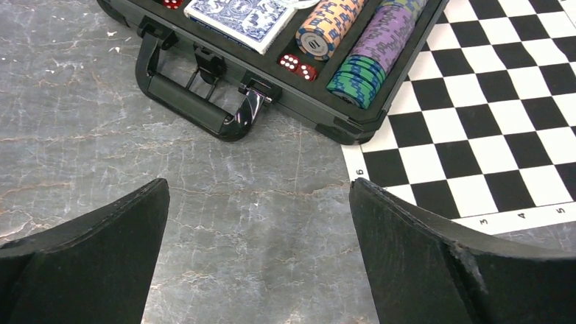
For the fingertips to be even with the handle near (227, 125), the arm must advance 122 mm.
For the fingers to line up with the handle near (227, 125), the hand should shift 30 mm to the left.
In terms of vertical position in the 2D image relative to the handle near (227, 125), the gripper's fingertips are further down.
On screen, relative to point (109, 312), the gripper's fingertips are higher.
